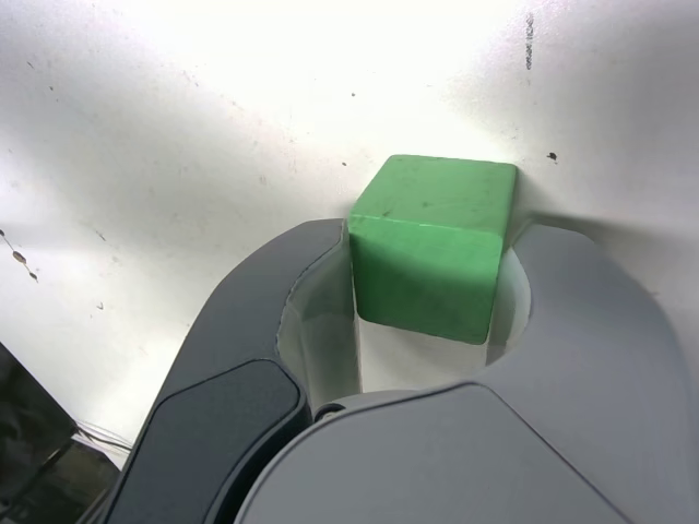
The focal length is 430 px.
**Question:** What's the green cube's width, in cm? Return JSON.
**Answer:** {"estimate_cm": 3.8}

